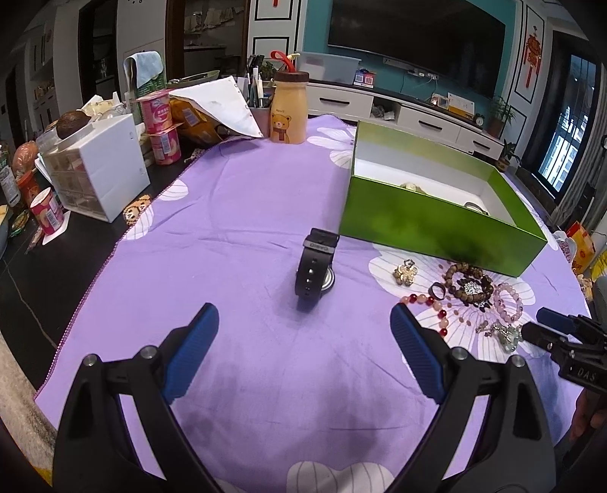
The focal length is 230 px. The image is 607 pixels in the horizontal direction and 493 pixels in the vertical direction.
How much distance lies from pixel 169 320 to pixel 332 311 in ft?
0.445

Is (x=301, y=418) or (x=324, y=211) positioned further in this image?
(x=324, y=211)

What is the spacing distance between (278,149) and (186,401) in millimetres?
383

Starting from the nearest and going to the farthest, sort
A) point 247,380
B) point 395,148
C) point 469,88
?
point 247,380, point 395,148, point 469,88

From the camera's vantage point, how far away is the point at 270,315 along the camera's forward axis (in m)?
0.177

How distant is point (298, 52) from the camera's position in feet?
4.356

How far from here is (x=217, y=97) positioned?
37.1cm

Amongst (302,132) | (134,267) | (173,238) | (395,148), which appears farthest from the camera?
(302,132)

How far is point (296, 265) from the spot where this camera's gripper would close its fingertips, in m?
0.085

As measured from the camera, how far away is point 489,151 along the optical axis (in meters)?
1.598

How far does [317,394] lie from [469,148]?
2.337 m

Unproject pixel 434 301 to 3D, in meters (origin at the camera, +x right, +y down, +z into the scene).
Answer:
(0.126, 0.059, 0.193)

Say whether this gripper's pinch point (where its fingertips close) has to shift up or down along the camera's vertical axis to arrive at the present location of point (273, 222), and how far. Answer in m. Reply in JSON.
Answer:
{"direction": "up", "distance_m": 0.055}

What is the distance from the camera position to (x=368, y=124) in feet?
1.091

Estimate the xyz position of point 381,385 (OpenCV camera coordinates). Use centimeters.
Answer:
(5.7, 10.7, 14.1)

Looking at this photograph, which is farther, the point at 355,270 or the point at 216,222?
the point at 216,222

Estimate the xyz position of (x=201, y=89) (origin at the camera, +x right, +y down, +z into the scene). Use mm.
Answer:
(-207, -306, 366)

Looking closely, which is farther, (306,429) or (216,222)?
(216,222)

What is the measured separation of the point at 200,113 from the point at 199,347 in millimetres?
363

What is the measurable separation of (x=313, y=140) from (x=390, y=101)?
1.666 m

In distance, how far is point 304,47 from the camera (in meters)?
1.497

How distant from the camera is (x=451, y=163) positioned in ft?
1.093

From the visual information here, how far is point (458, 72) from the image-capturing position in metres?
1.343

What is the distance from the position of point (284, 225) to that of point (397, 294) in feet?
0.447

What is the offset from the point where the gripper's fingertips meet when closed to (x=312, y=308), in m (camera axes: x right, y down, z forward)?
(0.008, 0.021, 0.054)

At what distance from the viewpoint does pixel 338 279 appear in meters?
0.207

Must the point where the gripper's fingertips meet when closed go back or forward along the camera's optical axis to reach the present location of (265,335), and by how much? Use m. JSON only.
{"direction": "forward", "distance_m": 0.034}
